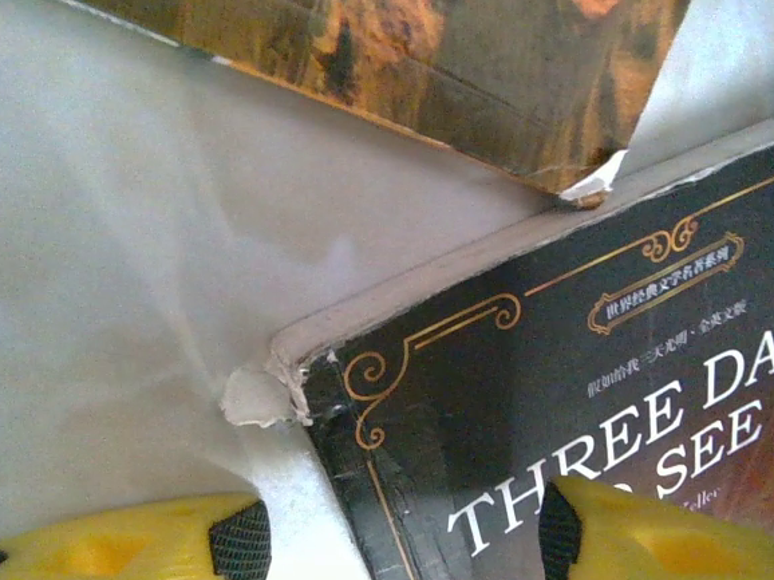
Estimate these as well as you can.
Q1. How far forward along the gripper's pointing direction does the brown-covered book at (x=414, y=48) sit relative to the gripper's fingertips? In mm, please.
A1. 6

